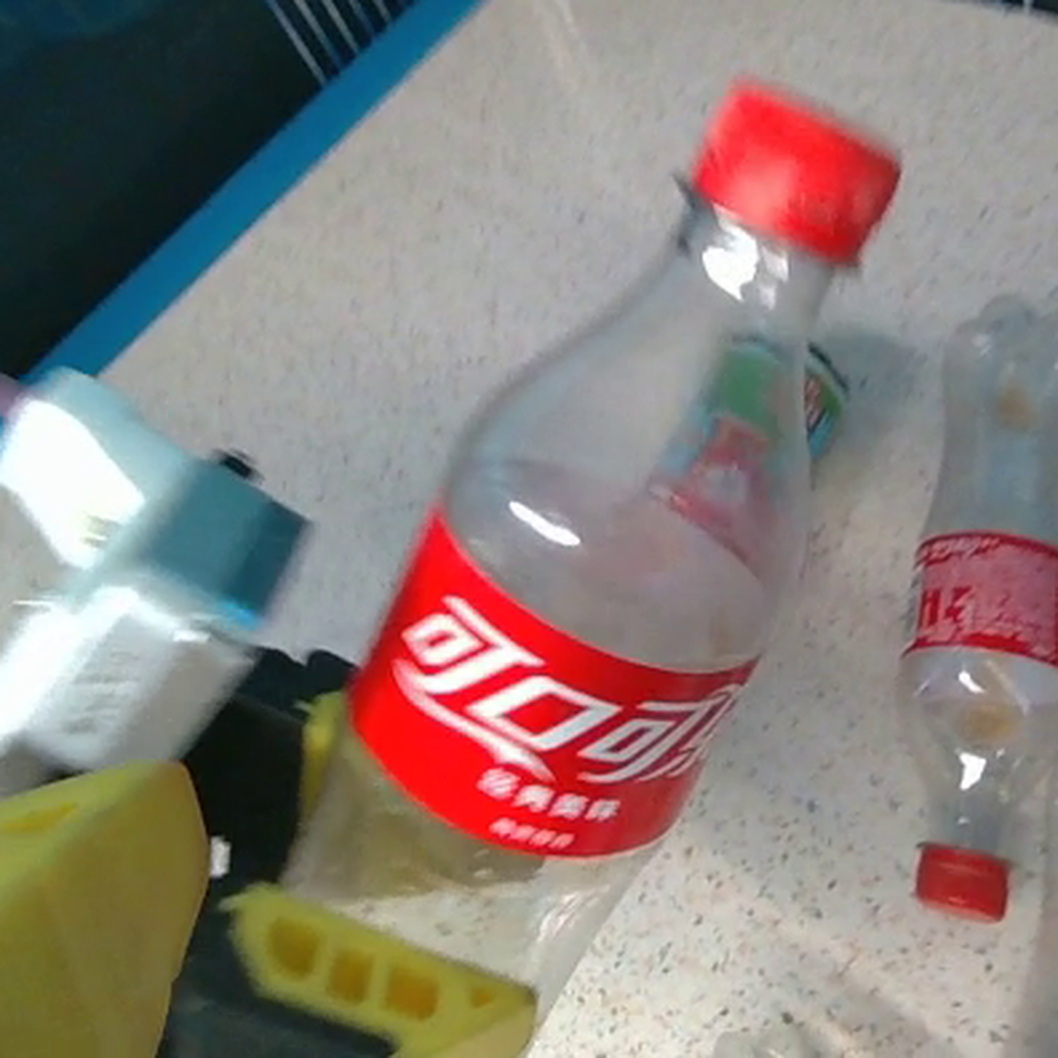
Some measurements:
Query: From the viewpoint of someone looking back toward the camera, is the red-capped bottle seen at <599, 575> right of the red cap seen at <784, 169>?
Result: Yes.
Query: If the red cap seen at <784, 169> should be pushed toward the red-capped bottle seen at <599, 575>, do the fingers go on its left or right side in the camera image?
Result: Right.
